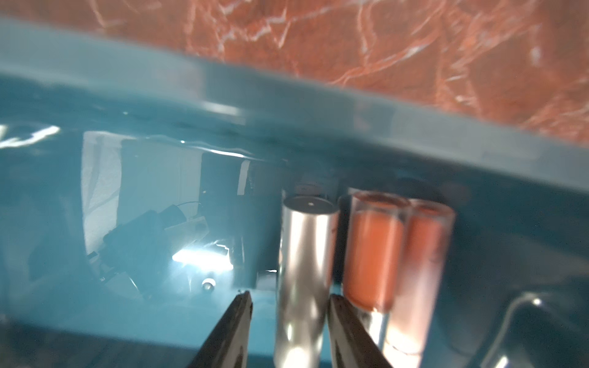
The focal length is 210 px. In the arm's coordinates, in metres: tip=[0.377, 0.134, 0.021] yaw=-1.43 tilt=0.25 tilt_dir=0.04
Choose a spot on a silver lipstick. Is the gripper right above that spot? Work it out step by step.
Silver lipstick: at (306, 255)
Spot straight below the gripper: (289, 302)
Gap right in the image ≈ 0.005 m
Gap up in the image ≈ 0.029 m
Image right, in the arm's axes = (cos(yaw), sin(yaw)) = (cos(-1.43), sin(-1.43)) = (0.140, -0.990)
Image up, in the arm's axes = (-sin(yaw), cos(yaw)) = (0.990, 0.140)
Move = gap right · image right + gap up · image up = 0.005 · (0.140, -0.990) + 0.029 · (0.990, 0.140) = (0.029, -0.001) m
Goal = tip + move = (0.377, 0.134) + (0.029, -0.001) = (0.406, 0.133) m
Length of the move = √(0.029² + (-0.001)²) = 0.029 m
Lined up (within 0.02 m)? 0.029 ≥ 0.02, so no
